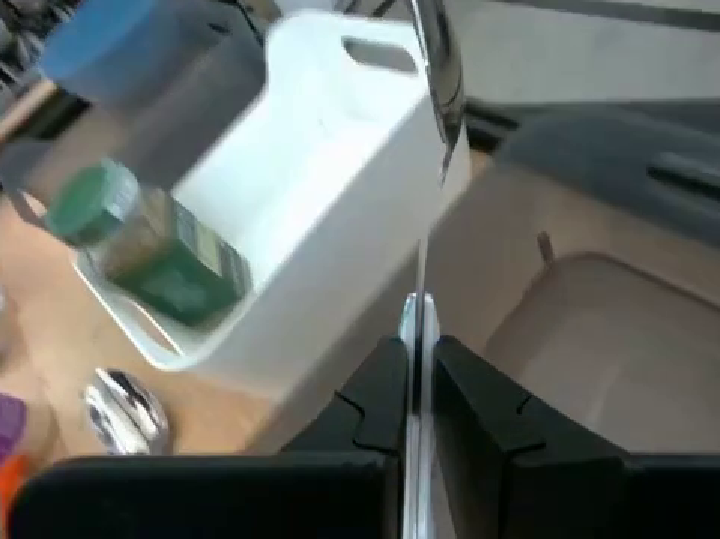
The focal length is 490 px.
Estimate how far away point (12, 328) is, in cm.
39.1
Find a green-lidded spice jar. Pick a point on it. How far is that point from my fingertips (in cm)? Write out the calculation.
Where the fingertips would meet: at (414, 354), depth ≈ 10.9 cm
Green-lidded spice jar: at (152, 248), depth ≈ 23.3 cm
Ahead = object depth - fingertip depth = 23.3 - 10.9 = 12.4 cm
Right of the fingertips ≈ -11.4 cm
Down from the fingertips ≈ -3.0 cm
Straight-line distance = √(ahead² + right² + down²) = √(12.4² + (-11.4)² + (-3.0)²) = 17.1 cm
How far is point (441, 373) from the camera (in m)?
0.09
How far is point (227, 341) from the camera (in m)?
0.19
